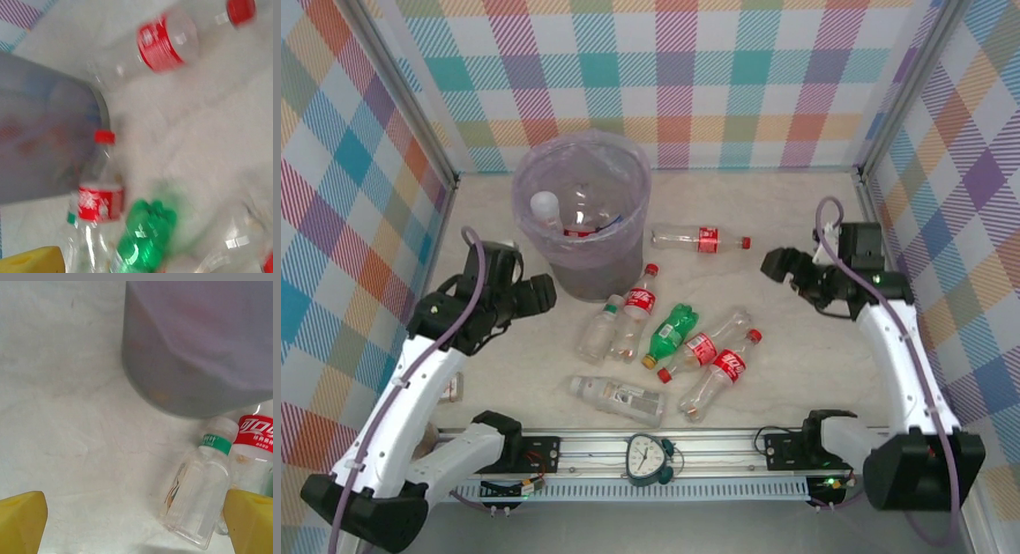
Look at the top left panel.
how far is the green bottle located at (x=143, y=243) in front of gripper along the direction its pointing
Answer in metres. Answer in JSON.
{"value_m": 0.17}
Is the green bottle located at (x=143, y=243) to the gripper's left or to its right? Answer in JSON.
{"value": "left"}
